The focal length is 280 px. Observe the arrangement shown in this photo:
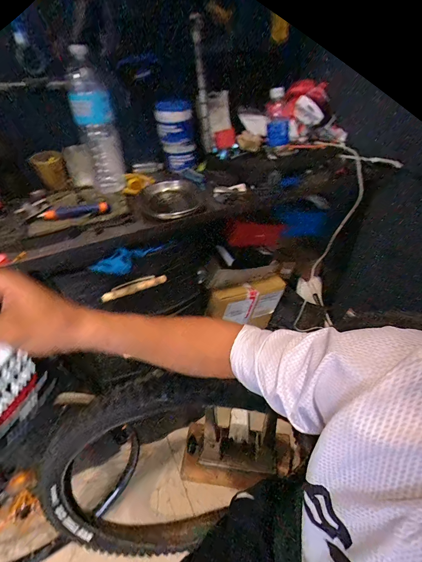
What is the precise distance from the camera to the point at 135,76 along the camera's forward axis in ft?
2.369

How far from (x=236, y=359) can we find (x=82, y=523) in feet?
2.266

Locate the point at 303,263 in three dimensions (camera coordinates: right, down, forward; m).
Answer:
(0.335, -0.063, 1.010)

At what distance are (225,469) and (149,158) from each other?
3.446ft

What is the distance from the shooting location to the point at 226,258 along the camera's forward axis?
2.848ft

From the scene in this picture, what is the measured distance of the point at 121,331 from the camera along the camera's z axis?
12.96 inches

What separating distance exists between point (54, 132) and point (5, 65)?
153 millimetres

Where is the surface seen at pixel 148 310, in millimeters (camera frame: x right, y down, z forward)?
(-215, 103, 955)

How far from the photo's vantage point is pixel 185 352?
39.3 cm

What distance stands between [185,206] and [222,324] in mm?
425

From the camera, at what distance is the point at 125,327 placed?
33.0 centimetres

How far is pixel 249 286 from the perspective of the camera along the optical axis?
0.907m

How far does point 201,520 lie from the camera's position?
33.40 inches

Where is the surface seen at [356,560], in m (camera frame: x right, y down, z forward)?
(0.114, 0.218, 0.217)

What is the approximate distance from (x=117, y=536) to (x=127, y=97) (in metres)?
1.195

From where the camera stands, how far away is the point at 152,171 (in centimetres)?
88.5

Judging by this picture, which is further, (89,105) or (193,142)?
(193,142)

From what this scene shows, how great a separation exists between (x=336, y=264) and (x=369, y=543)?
2.696 feet

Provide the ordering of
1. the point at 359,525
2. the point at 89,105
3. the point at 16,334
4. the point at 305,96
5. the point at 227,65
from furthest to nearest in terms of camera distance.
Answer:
the point at 305,96 > the point at 227,65 > the point at 89,105 > the point at 16,334 > the point at 359,525

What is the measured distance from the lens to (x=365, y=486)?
21.0 cm

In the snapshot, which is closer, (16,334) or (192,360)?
(16,334)

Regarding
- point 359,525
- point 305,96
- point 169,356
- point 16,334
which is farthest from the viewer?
point 305,96

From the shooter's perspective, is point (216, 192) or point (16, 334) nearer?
point (16, 334)
